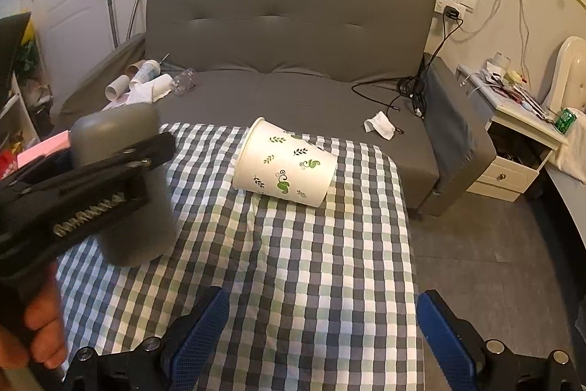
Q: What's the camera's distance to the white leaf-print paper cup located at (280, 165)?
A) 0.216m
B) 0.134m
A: A)
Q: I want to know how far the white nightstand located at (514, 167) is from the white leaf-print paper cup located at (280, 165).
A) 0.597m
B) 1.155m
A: B)
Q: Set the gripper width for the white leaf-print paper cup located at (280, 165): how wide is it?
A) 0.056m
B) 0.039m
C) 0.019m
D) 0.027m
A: A)
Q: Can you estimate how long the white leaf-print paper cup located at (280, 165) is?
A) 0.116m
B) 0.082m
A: B)
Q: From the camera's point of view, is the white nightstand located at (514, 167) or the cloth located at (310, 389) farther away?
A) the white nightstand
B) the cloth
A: A)
